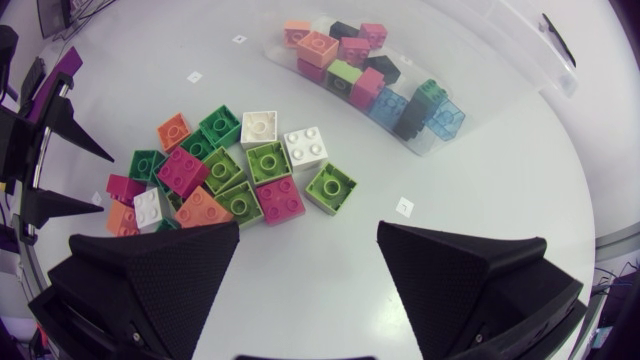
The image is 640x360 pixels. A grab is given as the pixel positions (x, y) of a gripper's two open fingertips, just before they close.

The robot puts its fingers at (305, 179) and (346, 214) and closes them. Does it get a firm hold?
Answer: Yes

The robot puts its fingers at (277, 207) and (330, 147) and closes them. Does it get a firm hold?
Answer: No

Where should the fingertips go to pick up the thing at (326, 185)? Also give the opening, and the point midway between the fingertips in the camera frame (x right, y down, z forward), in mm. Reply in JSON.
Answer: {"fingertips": [[304, 174], [353, 211]], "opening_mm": 54, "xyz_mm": [16, 21, 196]}

